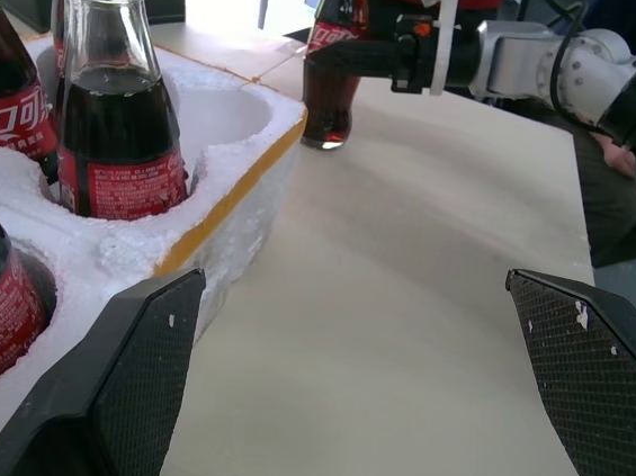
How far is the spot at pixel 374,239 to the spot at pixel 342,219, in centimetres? 3.0 centimetres
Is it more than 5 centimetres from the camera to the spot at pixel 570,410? yes
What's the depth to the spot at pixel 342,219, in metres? 0.357 metres
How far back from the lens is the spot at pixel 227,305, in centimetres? 26.9 centimetres
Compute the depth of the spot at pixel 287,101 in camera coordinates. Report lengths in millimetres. 267 millimetres
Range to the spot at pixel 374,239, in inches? 13.6 inches
